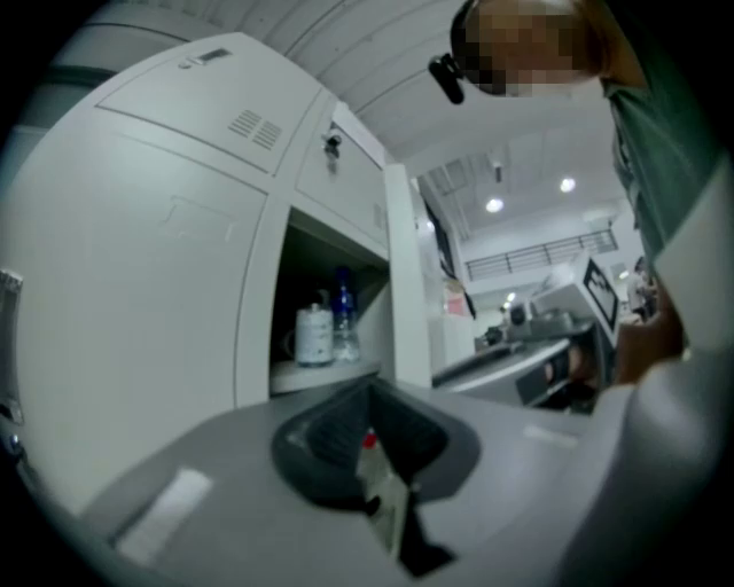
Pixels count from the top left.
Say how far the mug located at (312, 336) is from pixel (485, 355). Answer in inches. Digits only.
10.3
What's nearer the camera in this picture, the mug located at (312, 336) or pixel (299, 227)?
pixel (299, 227)
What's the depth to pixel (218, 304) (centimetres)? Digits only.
11.8
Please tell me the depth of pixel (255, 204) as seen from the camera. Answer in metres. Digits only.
0.153
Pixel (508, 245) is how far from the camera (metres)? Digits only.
5.128
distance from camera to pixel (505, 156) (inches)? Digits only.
119.6
